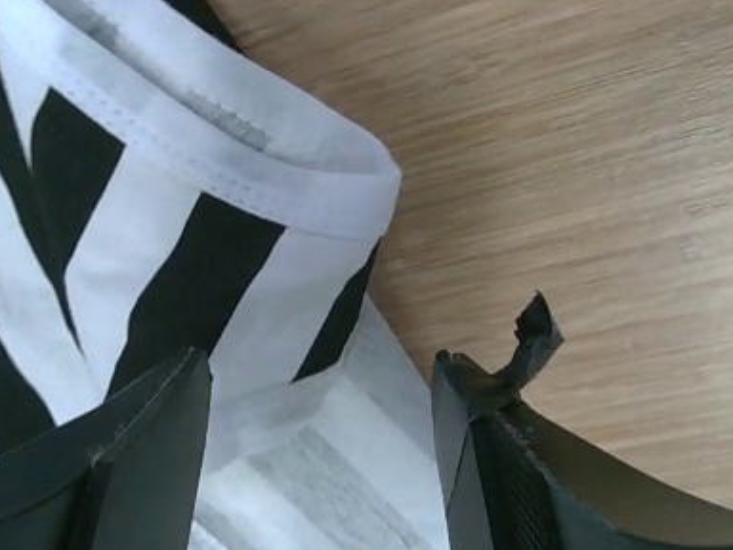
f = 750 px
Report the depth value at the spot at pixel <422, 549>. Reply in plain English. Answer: The distance from the camera to the spot at pixel <422, 549> is 0.186 m.
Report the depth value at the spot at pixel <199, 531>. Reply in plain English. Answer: The distance from the camera to the spot at pixel <199, 531> is 0.195 m.
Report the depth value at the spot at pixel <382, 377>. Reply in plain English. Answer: The distance from the camera to the spot at pixel <382, 377> is 0.176 m.
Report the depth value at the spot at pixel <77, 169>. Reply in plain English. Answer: The distance from the camera to the spot at pixel <77, 169> is 0.157 m.
